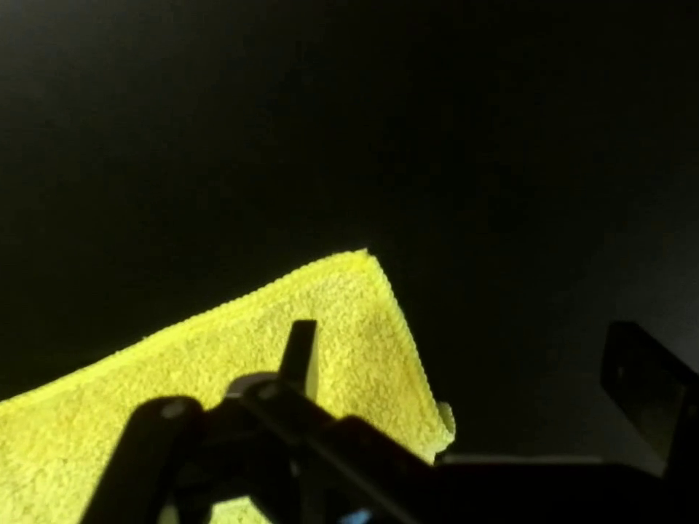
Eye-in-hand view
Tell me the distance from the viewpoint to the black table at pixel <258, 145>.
~173 mm
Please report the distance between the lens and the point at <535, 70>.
~161 mm
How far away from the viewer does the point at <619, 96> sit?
~163 mm
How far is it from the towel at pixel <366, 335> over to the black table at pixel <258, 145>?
~77 mm
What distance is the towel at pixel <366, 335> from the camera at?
~196 mm
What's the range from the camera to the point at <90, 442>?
~194 mm
